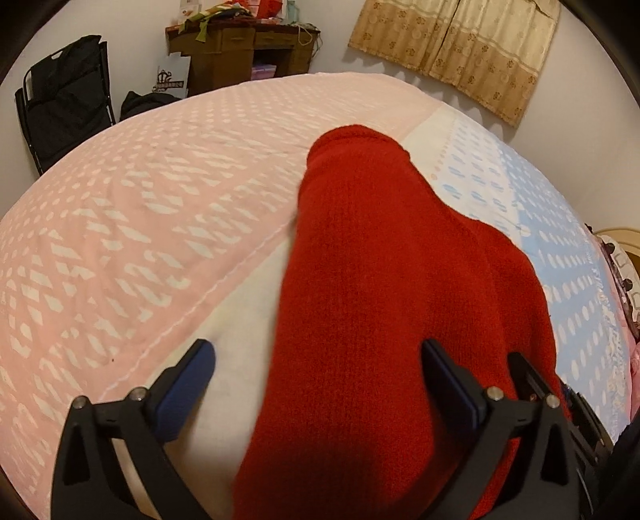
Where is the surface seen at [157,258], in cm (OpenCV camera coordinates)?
(-9.4, -0.8, 12.7)

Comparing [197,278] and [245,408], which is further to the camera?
[197,278]

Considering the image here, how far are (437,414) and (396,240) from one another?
0.08 m

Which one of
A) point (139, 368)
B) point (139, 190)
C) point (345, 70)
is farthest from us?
point (345, 70)

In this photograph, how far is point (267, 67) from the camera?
4.443ft

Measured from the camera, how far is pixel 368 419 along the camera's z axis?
6.7cm

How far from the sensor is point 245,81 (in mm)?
1230

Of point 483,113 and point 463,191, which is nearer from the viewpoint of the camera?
point 463,191

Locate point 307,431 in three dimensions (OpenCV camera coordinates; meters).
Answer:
(-0.002, 0.050, 0.066)

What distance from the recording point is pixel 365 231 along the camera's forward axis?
0.339ft

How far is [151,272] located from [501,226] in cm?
37.9

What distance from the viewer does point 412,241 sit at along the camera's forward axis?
116mm

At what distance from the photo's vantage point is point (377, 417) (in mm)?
68

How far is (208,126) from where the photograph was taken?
222 mm

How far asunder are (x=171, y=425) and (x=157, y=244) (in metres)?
0.11

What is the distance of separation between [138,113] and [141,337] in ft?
5.23

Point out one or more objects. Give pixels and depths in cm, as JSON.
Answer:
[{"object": "small red knitted sweater", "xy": [380, 260], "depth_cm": 9.8}, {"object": "bed cover", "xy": [120, 240], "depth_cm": 12.6}]

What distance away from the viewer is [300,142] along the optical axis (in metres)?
0.23
